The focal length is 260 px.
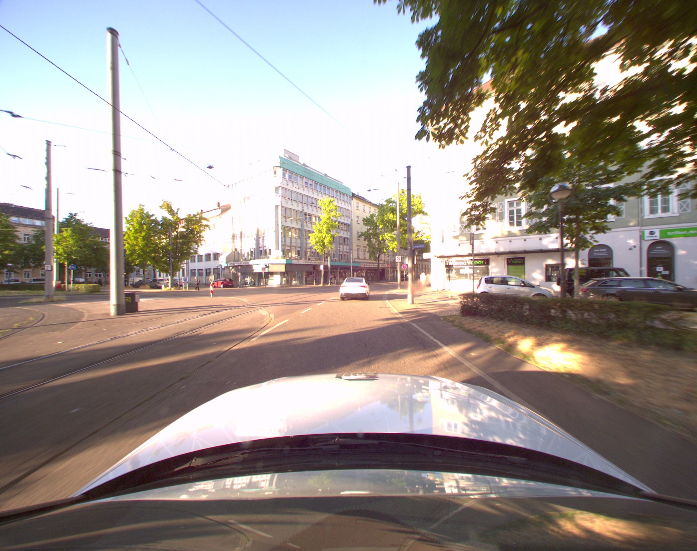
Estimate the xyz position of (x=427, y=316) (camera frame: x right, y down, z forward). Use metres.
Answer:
(2.74, 1.54, 9.63)

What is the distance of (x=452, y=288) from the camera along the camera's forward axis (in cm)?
2493

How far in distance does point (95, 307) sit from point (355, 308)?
14.2m

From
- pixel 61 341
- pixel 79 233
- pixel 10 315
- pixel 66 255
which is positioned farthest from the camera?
pixel 79 233

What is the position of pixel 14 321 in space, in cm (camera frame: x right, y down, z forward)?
(-1305, 180, 1003)

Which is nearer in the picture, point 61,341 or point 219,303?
point 61,341

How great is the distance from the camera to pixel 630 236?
18.2m

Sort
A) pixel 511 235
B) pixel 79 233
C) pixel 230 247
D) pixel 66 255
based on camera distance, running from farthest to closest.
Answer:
1. pixel 230 247
2. pixel 79 233
3. pixel 66 255
4. pixel 511 235

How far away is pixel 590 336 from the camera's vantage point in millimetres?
5594

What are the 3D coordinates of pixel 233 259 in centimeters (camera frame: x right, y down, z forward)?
(-2014, -245, 4396)

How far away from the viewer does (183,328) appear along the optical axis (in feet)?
25.8

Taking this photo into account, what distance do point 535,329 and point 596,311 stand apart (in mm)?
1236

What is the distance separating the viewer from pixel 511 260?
869 inches

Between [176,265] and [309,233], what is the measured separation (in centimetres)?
2007

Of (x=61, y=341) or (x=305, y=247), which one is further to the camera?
(x=305, y=247)

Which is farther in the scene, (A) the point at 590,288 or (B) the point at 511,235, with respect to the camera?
(B) the point at 511,235

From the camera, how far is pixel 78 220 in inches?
1530

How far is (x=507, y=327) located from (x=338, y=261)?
43.4 metres

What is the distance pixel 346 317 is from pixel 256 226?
3703cm

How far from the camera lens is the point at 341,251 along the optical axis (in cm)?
5301

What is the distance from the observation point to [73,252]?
2761 cm

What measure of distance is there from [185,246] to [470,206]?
3866cm

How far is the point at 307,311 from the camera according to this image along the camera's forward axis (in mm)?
11412
